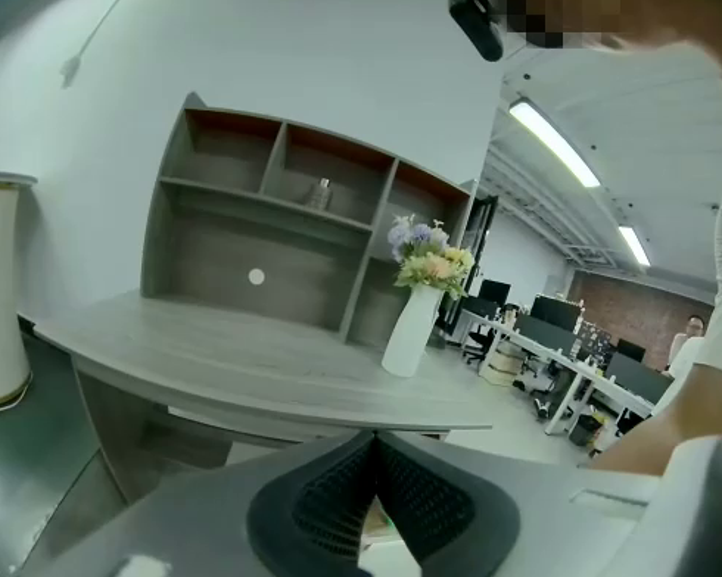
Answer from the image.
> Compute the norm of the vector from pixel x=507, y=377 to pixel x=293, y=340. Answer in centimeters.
311.8 centimeters
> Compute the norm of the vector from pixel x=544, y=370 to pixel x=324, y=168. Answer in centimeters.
498.1 centimeters
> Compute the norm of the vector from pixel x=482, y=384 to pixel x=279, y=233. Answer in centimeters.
285.9 centimeters
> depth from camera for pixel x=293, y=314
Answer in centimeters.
71.8 centimeters
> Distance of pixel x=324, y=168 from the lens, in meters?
0.661 meters
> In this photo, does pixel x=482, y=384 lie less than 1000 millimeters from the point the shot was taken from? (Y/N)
N
